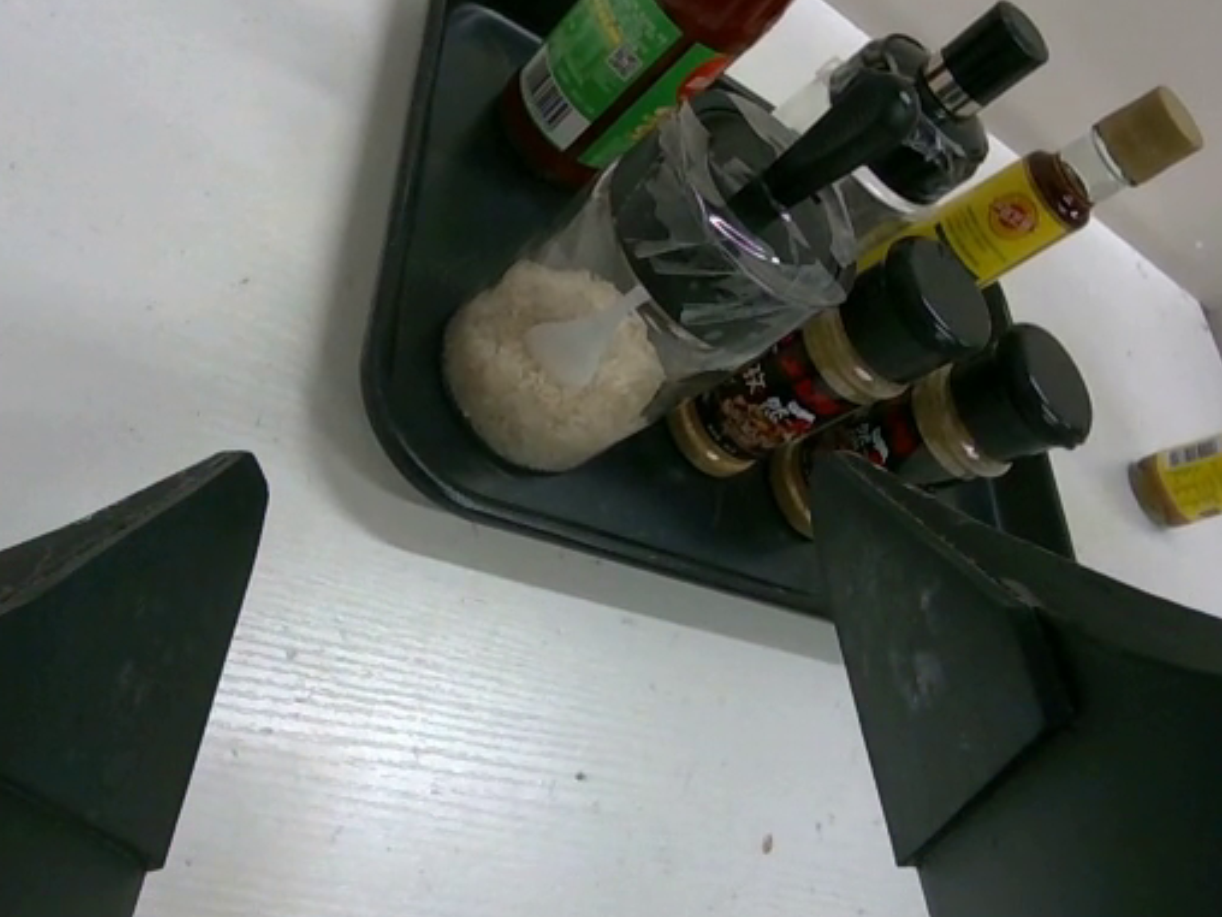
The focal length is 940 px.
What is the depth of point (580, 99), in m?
0.321
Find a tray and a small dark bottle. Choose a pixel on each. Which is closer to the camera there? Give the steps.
Tray: at (636, 506), depth ≈ 30.8 cm
Small dark bottle: at (912, 314), depth ≈ 26.0 cm
Compare the depths: 26.0 < 30.8
Closer to the camera: small dark bottle
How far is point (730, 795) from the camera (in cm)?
28.2
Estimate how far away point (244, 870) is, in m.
0.198
